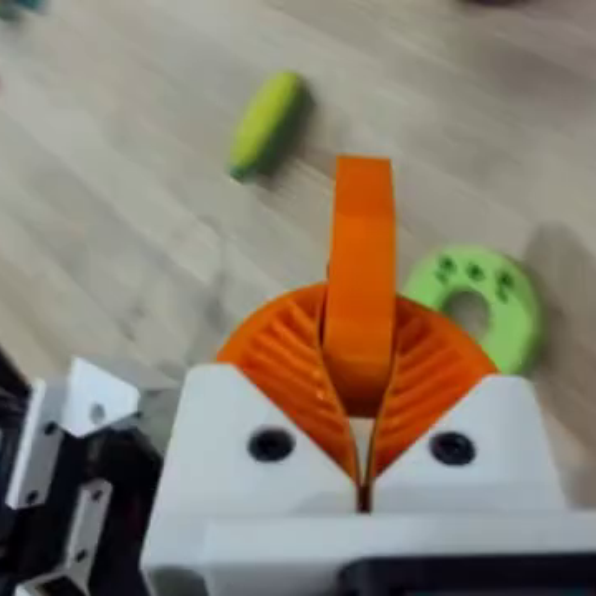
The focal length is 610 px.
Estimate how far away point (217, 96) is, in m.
0.532
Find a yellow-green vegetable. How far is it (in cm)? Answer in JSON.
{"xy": [265, 121], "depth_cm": 46.1}
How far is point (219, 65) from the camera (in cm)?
53.4
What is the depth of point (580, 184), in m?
0.368
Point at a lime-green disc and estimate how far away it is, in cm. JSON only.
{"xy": [479, 298], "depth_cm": 39.3}
